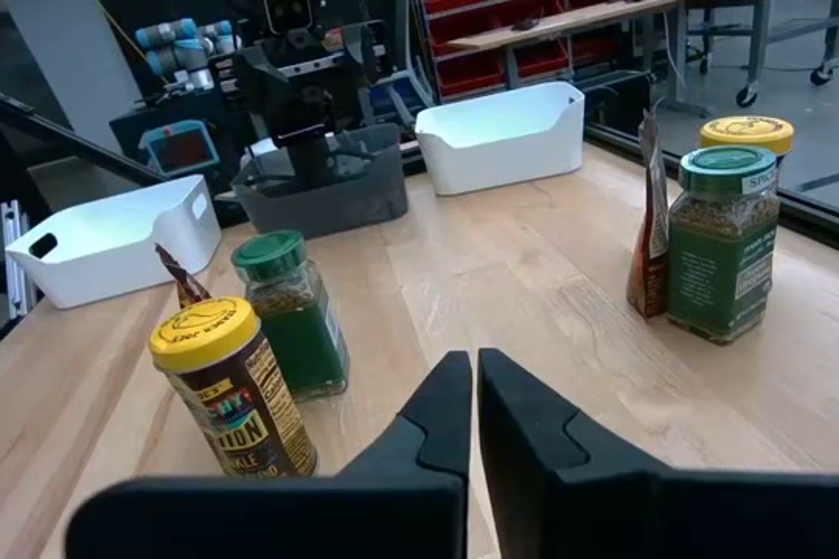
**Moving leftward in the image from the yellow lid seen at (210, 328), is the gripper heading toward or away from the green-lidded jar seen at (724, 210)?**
Away from

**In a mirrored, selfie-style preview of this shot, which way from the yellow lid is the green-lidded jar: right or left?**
Left

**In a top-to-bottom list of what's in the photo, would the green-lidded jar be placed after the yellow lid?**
No

